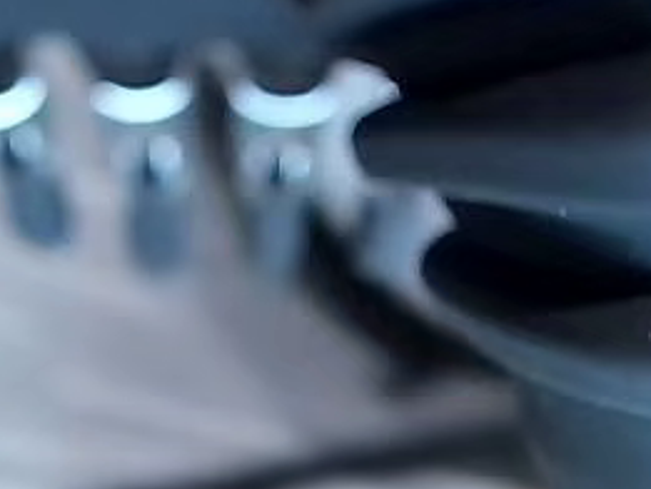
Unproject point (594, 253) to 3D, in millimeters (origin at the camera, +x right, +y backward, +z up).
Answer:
(30, -92, -2)

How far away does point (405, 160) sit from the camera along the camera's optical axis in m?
0.089

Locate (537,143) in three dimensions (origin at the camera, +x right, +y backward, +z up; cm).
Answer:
(1.9, -7.8, 0.9)

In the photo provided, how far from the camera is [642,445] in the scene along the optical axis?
13.4 centimetres

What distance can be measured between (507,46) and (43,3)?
5.3 cm

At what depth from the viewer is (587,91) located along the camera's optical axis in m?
0.077

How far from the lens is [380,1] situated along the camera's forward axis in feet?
0.268

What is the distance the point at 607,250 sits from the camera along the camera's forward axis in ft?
0.296

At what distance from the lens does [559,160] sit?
3.02 inches

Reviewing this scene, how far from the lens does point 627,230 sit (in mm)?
85

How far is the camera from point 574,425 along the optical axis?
0.143 metres

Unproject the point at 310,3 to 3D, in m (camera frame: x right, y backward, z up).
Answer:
(-0.002, -0.086, 0.024)

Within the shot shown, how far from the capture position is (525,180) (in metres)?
0.080
